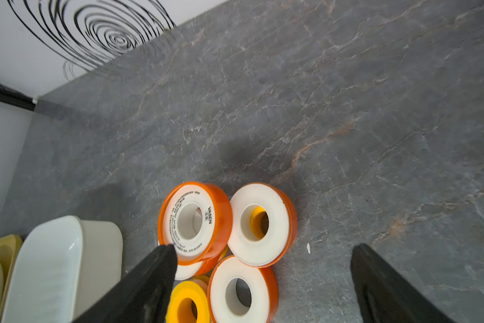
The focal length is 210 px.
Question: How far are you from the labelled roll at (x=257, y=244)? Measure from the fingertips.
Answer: 11 cm

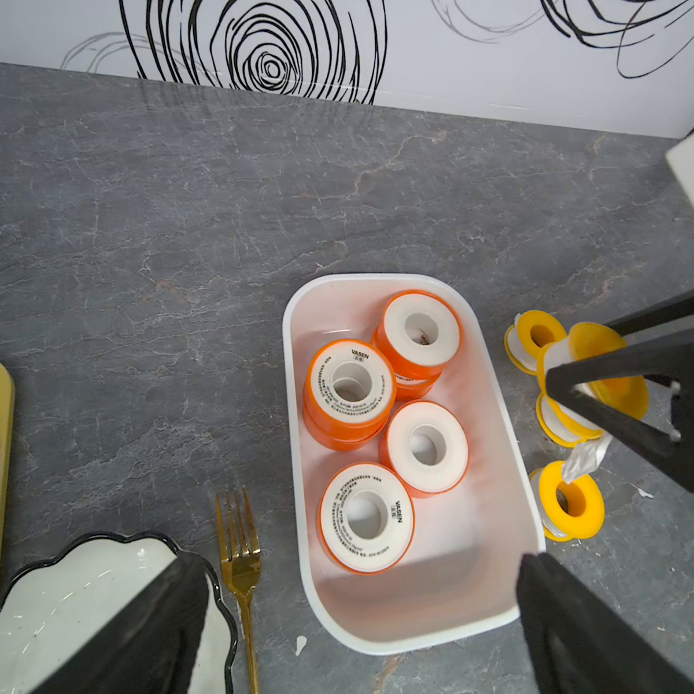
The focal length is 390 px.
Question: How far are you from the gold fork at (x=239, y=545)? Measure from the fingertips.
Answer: 22 cm

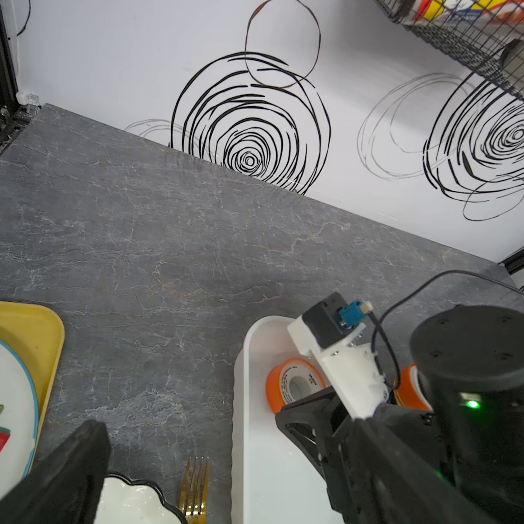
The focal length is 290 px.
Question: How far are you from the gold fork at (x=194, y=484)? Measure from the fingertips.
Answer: 24 cm

